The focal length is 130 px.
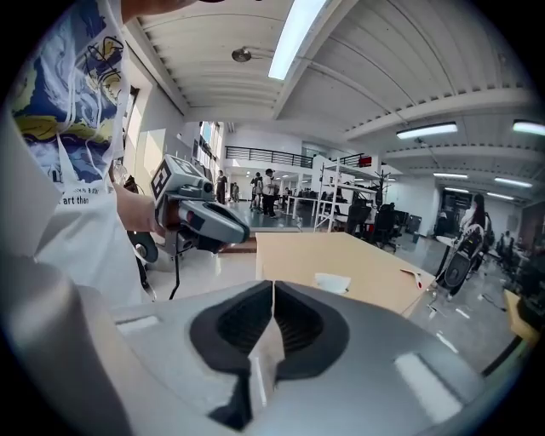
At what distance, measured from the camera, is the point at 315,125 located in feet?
8.463

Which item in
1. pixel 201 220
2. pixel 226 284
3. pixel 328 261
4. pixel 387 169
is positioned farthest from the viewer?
pixel 387 169

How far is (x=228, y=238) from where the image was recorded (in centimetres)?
15.4

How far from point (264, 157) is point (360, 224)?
4991 millimetres

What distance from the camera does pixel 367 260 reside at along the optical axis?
2.386ft

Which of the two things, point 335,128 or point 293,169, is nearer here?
point 335,128

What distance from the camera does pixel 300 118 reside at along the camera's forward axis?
8.045 feet

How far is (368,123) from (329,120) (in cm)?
85.3

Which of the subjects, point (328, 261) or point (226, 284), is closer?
point (328, 261)

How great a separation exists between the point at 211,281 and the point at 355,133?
4.032 meters

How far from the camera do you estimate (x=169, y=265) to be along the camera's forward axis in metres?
1.422

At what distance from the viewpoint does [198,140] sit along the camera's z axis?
3045 mm

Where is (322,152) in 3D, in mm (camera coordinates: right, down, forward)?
(2454, -3229, 5957)

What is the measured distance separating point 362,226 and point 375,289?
88.12 inches

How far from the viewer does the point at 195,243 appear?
20.3 cm

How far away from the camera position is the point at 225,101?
192.1 cm

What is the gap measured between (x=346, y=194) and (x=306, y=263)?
6.067 meters

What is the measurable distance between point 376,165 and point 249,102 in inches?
157.13

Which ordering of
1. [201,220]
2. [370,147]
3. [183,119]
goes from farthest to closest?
[370,147]
[183,119]
[201,220]

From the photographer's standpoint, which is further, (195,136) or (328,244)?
(195,136)

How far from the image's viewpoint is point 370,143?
286.8 centimetres

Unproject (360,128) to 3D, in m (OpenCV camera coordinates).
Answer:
(1.962, -1.997, 2.246)

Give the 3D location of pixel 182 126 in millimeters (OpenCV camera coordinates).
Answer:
(-1916, -1867, 2005)
